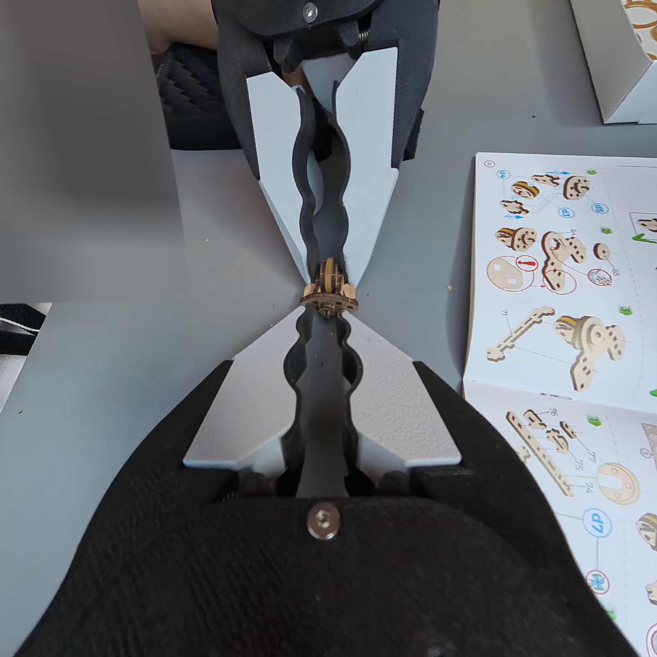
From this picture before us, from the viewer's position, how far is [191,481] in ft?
0.197

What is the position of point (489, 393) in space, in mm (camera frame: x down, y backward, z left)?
(32, -135, -79)

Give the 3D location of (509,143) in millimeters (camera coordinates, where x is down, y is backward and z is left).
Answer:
(-124, -185, -121)

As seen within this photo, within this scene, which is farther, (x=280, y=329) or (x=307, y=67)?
(x=307, y=67)

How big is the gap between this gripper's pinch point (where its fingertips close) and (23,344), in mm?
210

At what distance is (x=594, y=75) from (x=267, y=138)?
9.25 inches

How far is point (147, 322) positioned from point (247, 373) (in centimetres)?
12.7

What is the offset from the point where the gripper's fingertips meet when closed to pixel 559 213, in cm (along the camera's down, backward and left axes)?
(-5.2, -0.4, -13.3)

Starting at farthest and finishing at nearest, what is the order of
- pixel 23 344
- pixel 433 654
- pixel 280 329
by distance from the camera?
pixel 23 344 > pixel 280 329 > pixel 433 654

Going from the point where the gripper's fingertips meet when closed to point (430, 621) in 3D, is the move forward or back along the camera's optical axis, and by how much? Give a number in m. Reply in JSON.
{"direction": "back", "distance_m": 0.114}

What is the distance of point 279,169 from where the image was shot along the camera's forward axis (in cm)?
13.5

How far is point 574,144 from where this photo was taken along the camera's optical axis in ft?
0.582

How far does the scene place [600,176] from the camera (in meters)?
0.165

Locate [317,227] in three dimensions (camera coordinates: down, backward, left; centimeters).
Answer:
(-6.8, -18.4, 0.7)

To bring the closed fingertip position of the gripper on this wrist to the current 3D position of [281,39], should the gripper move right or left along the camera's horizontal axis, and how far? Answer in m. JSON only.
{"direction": "left", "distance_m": 0.018}

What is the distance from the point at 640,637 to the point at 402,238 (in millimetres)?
195

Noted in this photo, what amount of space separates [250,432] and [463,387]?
0.362ft

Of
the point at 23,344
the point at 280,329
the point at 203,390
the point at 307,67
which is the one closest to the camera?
the point at 203,390

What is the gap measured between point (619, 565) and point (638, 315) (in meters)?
0.105

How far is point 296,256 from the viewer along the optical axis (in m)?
0.152

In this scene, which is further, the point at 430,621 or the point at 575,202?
the point at 575,202

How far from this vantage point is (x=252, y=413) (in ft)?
0.247

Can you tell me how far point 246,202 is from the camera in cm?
19.9

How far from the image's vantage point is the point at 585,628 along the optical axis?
0.135ft

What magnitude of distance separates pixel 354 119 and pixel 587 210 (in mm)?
142

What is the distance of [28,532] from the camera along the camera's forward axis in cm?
14.4

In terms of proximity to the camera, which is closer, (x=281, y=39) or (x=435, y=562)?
(x=435, y=562)
